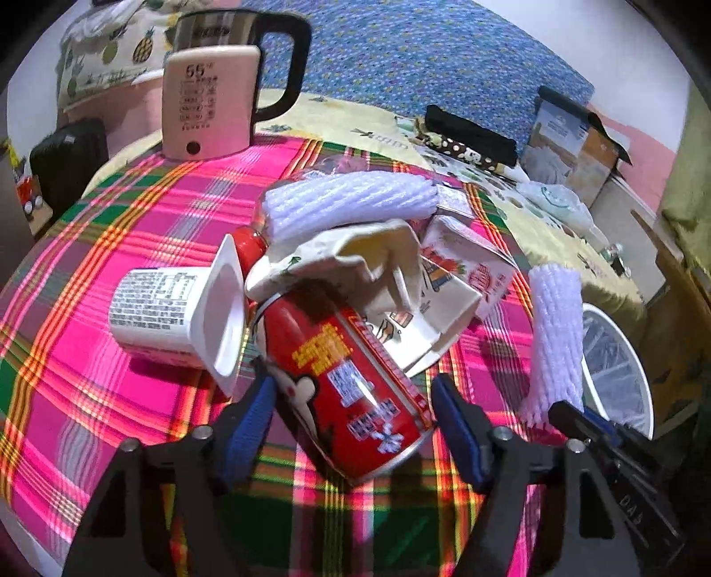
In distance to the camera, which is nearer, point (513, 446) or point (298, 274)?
point (513, 446)

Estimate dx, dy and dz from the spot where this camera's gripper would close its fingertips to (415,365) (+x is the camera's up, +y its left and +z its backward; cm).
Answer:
(0.0, -3.8, -2.4)

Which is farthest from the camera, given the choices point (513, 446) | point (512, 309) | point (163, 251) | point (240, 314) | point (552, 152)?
point (552, 152)

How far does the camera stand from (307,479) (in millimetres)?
111

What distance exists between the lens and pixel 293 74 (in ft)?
0.873

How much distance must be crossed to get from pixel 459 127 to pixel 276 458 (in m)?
1.196

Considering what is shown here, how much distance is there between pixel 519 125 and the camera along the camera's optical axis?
1040mm

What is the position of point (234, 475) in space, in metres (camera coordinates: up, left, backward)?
(-0.049, 0.033, -0.063)

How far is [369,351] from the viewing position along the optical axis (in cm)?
10.8

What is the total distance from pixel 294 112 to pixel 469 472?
3.524ft

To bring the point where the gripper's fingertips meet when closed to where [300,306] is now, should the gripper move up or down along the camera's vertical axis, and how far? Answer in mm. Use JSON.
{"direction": "up", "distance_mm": 35}

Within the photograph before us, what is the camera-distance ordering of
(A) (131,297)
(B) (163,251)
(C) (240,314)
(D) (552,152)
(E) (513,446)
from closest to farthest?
(E) (513,446) < (A) (131,297) < (C) (240,314) < (B) (163,251) < (D) (552,152)

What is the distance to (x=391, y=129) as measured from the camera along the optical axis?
37.82 inches

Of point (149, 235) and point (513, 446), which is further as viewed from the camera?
point (149, 235)

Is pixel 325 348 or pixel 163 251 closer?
pixel 325 348

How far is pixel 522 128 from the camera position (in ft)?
3.424

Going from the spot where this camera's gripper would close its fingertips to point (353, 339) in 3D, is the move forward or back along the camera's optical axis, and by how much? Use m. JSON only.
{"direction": "back", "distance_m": 0.022}

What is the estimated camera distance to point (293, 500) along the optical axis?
10.3 cm

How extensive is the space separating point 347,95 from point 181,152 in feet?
3.795

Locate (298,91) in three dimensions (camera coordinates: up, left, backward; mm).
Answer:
(300, 73, -290)

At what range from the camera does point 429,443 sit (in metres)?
0.137

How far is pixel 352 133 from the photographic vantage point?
75.4cm

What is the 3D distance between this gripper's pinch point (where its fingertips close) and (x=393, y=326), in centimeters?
4.3

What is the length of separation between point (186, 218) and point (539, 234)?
2.717 ft

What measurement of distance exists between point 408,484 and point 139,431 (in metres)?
0.144

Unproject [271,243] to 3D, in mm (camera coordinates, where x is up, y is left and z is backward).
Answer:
(32, 41, -135)

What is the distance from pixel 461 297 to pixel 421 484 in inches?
4.20
